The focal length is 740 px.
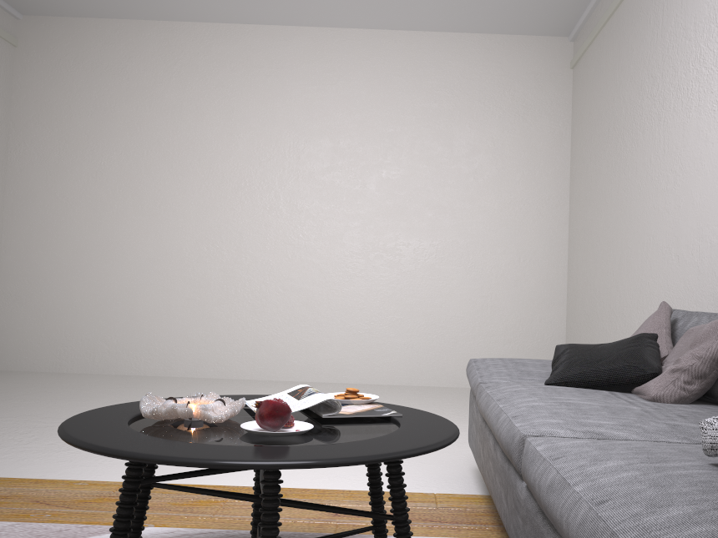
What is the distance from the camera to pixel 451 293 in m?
6.58

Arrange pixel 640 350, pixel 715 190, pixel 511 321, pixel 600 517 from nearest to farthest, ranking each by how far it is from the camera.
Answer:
1. pixel 600 517
2. pixel 640 350
3. pixel 715 190
4. pixel 511 321

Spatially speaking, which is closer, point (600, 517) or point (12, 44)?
point (600, 517)

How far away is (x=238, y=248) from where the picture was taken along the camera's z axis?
264 inches

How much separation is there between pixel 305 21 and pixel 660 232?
153 inches

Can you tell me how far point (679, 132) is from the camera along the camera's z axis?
154 inches

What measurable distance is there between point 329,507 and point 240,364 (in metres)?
4.99

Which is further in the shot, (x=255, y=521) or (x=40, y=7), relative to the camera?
(x=40, y=7)

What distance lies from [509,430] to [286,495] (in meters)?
1.12

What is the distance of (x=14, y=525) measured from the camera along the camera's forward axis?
236 centimetres

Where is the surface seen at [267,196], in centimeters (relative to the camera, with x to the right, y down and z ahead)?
(-82, -65, 672)

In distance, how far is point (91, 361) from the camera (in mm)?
6746

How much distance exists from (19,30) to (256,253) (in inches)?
117

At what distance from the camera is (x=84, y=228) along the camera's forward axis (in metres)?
6.80

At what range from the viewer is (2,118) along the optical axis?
675 centimetres

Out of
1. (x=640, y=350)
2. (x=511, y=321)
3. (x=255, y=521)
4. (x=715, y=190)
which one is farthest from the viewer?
(x=511, y=321)

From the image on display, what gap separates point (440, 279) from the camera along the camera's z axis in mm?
6592

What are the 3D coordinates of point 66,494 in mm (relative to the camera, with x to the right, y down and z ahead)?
(-1056, 816, 2769)

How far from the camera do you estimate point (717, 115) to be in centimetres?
341

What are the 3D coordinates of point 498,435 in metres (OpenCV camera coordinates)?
(0.41, 0.49, 2.15)

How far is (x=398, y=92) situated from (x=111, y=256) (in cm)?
297

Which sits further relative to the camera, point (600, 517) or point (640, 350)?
point (640, 350)

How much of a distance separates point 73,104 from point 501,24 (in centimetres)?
390
